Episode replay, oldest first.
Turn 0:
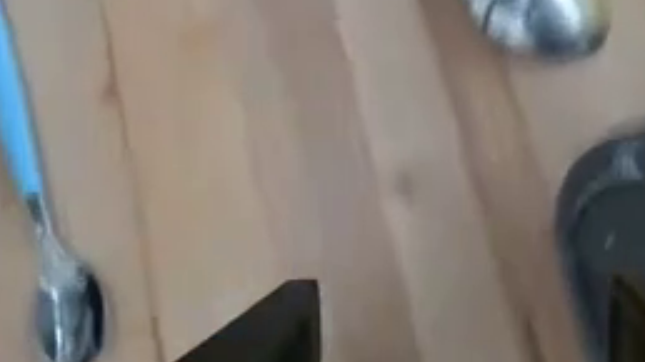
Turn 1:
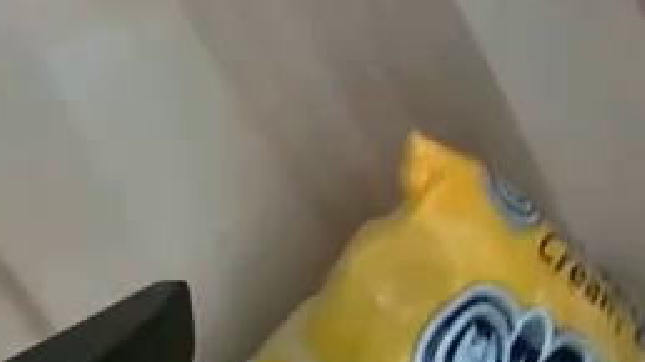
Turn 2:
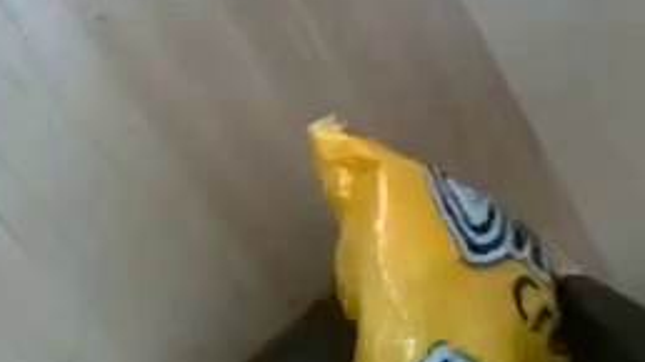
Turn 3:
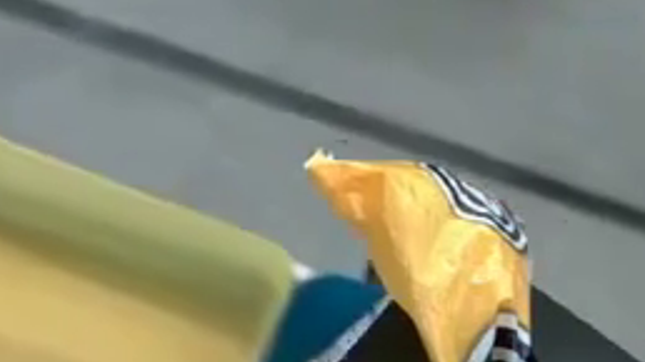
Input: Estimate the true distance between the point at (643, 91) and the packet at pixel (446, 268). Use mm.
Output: 2233 millimeters
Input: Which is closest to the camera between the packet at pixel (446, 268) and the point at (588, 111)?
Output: The packet at pixel (446, 268)
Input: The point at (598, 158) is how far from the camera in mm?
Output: 1909 millimeters
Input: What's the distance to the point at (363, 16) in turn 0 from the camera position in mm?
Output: 300 millimeters
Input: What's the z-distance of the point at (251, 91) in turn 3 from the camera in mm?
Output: 1864 millimeters
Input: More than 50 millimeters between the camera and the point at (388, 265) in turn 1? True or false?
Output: True
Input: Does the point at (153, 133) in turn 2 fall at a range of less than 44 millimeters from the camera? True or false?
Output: False
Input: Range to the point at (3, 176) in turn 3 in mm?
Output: 384 millimeters
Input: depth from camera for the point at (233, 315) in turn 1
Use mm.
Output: 157 millimeters
